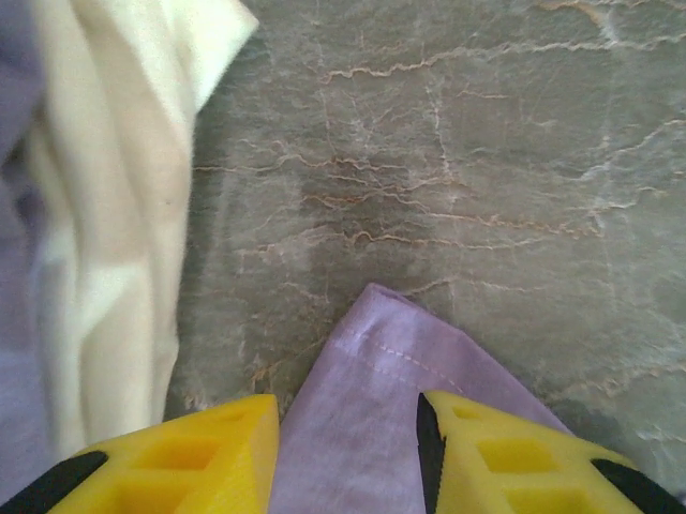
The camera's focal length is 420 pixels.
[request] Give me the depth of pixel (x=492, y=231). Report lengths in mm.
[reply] It's roughly 110 millimetres from the lens.
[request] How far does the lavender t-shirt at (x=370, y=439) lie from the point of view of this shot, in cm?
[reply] 12.0 centimetres from the camera.
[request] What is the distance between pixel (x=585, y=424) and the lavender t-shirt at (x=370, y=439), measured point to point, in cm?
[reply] I get 6.1 centimetres.
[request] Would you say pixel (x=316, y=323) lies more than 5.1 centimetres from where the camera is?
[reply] yes
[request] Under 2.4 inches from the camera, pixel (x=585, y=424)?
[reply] no
